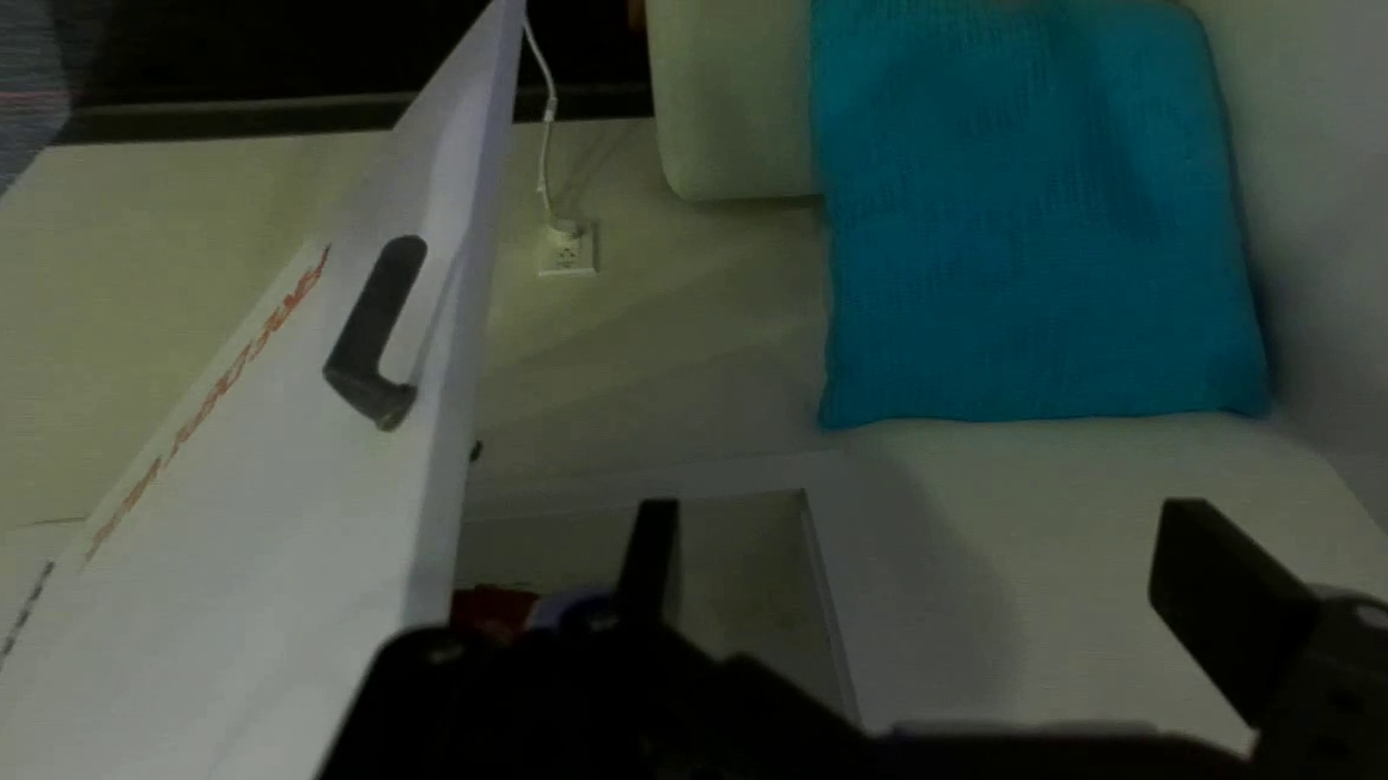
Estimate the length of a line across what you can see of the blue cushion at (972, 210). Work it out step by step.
Real size ~ 44.9 cm
Edges: (826, 214), (1236, 203)
Apparent size = sqrt((1236 - 826)**2 + (214 - 203)**2) = 410 px
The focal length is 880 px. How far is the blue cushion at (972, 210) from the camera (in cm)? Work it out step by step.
Distance from the camera = focal length * real size / apparent size = 880 * 44.9 / 410 = 96.4 cm
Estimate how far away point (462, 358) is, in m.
0.26
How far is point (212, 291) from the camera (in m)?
0.98
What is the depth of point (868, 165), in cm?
91.7
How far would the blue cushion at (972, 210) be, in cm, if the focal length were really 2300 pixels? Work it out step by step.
Distance from the camera = focal length * real size / apparent size = 2300 * 44.9 / 410 = 251.9 cm
